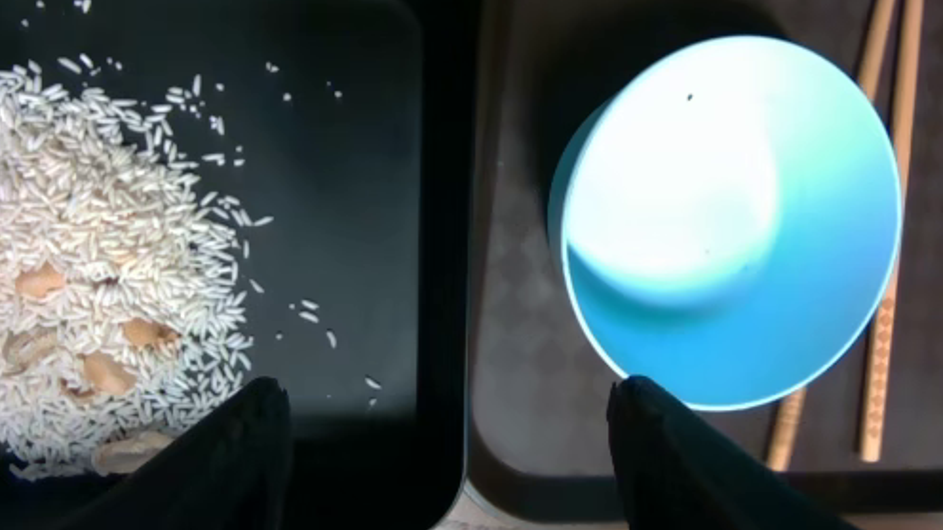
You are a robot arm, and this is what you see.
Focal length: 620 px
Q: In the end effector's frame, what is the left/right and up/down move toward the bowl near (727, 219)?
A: Right 11.2cm, then down 4.5cm
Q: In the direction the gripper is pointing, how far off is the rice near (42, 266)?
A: ~9.4cm
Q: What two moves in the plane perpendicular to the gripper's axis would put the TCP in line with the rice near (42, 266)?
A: Left 12.8cm, then down 3.6cm
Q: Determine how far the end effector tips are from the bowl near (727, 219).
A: ~18.7cm
